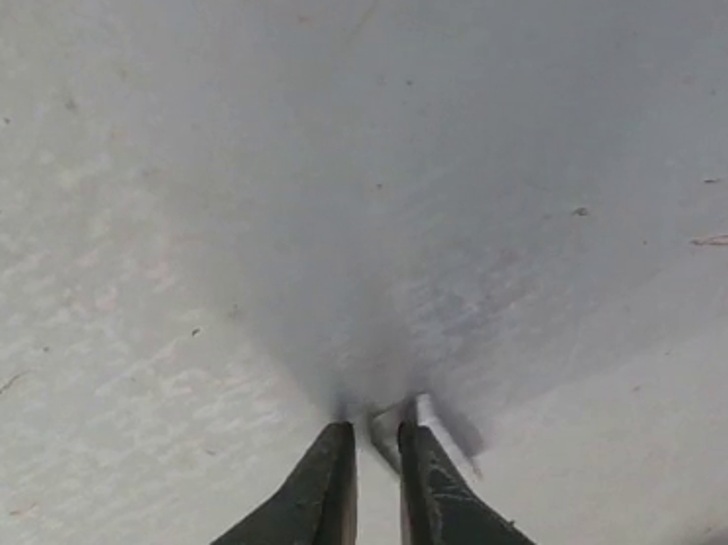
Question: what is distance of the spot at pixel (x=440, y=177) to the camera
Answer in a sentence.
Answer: I'd say 12 centimetres.

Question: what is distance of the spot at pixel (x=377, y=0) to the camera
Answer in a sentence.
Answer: I'd say 11 centimetres.

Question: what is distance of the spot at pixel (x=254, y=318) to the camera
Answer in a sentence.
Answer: I'd say 13 centimetres.

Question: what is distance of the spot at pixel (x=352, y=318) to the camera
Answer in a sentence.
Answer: I'd say 13 centimetres.

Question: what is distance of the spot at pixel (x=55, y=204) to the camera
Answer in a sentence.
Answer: I'd say 12 centimetres.

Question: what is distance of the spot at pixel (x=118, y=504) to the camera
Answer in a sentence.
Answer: I'd say 15 centimetres.

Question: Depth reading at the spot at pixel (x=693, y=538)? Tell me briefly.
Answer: 19 centimetres from the camera.

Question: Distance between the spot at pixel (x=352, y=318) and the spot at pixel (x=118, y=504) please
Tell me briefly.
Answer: Best guess: 6 centimetres.

